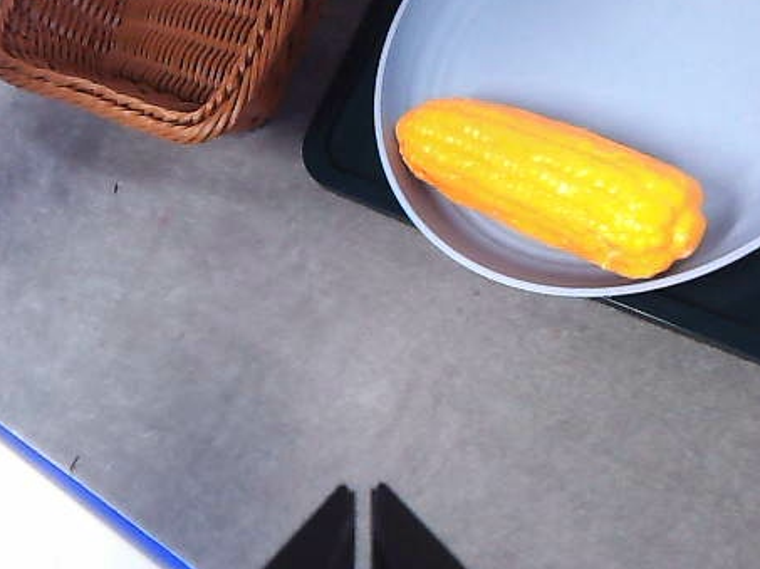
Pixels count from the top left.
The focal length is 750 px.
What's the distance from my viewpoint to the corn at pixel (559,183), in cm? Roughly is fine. 28 cm
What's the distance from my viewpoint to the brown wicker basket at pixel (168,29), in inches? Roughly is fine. 17 in
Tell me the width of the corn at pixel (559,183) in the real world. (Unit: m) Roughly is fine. 0.04 m
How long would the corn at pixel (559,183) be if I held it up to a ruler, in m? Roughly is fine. 0.13 m
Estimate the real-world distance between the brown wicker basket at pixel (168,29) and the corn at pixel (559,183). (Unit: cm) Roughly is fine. 27 cm
